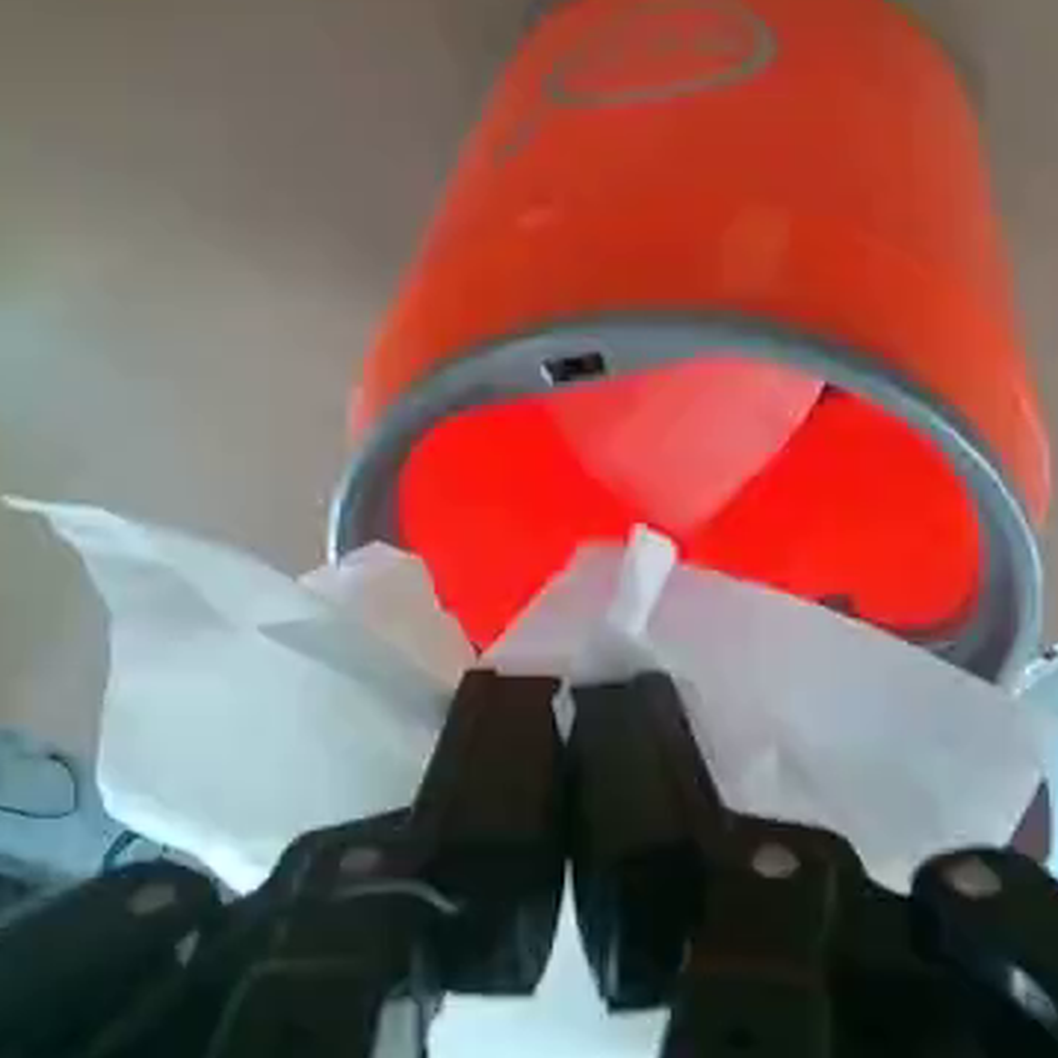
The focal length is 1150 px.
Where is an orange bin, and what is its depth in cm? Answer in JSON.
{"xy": [701, 311], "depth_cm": 21.9}
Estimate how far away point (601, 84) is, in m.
0.294
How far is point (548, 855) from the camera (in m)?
0.108
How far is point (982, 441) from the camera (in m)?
0.230
